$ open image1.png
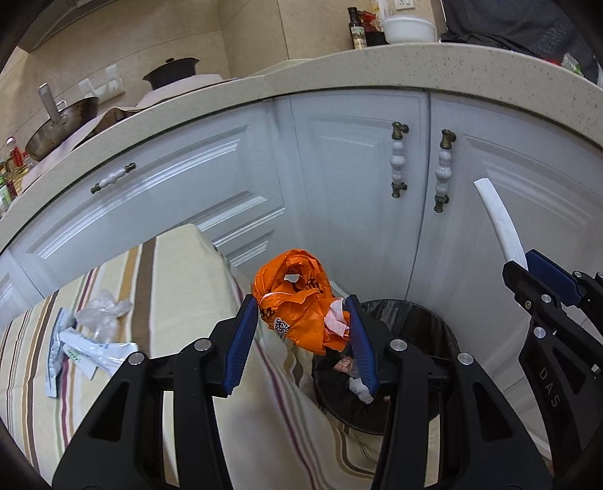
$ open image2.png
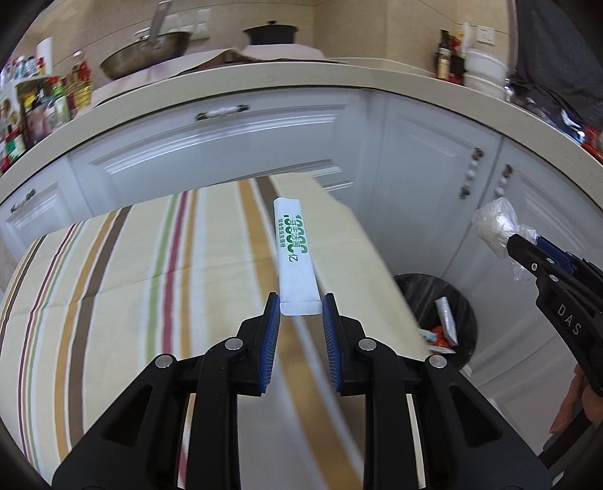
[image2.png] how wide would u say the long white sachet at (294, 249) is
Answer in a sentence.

The true width of the long white sachet at (294, 249) is 19 millimetres.

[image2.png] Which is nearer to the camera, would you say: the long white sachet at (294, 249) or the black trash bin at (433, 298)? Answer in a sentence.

Between the black trash bin at (433, 298) and the long white sachet at (294, 249), the nearer to the camera turns out to be the long white sachet.

